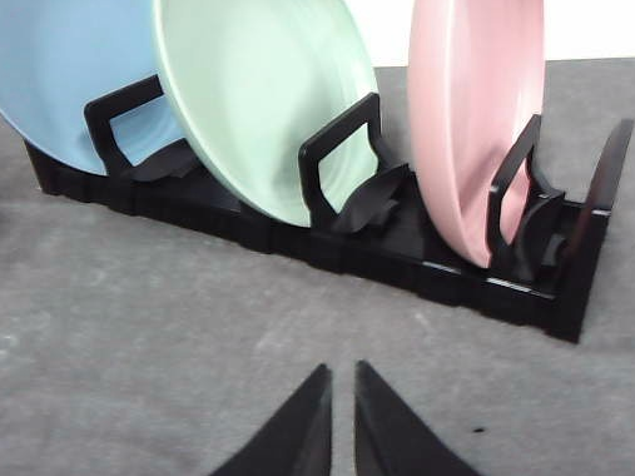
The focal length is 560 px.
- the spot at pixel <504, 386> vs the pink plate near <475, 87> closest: the spot at pixel <504, 386>
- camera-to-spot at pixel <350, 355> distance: 0.290 m
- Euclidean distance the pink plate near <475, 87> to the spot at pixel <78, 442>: 0.283 m
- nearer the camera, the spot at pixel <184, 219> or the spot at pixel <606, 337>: the spot at pixel <606, 337>
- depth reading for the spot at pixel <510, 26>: 0.353 m
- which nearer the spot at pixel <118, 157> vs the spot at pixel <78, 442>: the spot at pixel <78, 442>
